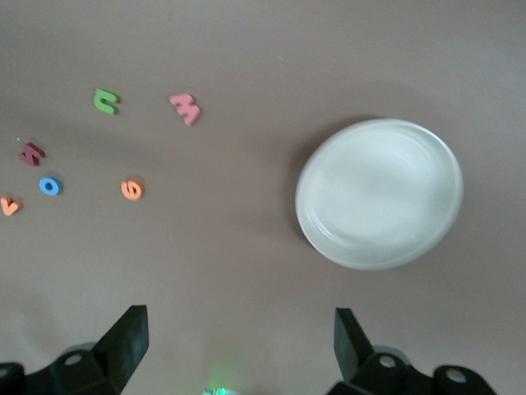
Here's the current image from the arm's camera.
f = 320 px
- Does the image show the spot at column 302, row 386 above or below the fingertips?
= below
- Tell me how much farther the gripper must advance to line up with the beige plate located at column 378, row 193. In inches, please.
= 9.8
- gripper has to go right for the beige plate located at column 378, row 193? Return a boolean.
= true
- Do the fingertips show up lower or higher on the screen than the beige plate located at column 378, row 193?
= lower
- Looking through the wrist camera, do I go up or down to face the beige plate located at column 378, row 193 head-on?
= up
